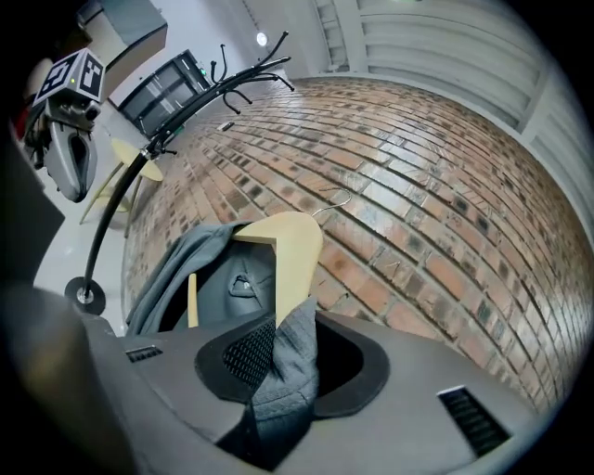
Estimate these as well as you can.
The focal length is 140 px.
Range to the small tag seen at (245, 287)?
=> 14.3 cm
